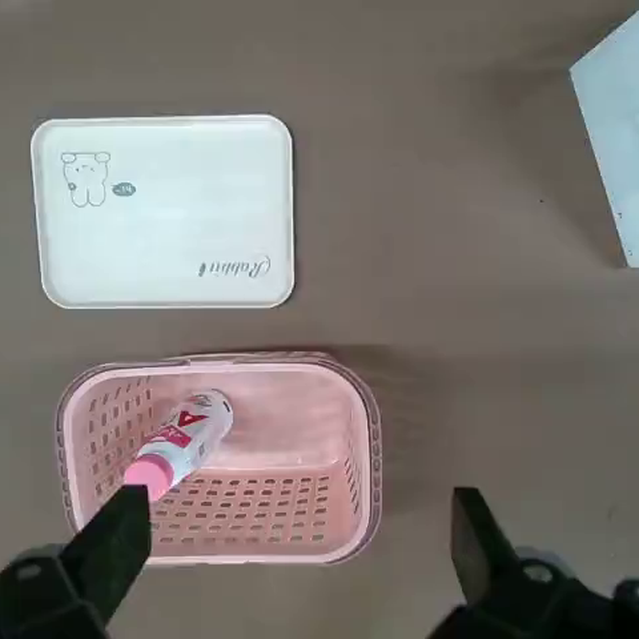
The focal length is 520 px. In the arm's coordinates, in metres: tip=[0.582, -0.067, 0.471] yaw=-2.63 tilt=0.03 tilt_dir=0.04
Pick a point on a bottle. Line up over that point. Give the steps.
Bottle: pixel (176, 451)
Where the gripper would land: (340, 324)
Offset right in the picture ~ -0.148 m
Offset up in the picture ~ -0.100 m
Picture right, in the arm's axes = (cos(yaw), sin(yaw)) = (cos(-2.63), sin(-2.63)) = (-0.872, -0.490)
Picture up, in the arm's axes = (-sin(yaw), cos(yaw)) = (0.490, -0.872)
Move = offset right * picture right + offset up * picture up = -0.148 * (-0.872, -0.490) + (-0.100) * (0.490, -0.872) = (0.080, 0.160) m
New position = tip + move = (0.582, -0.067) + (0.080, 0.160) = (0.662, 0.093) m
Distance to move = sqrt(0.080**2 + 0.160**2) = 0.179 m
Lined up before the move (within 0.02 m)? 0.179 >= 0.02, so no
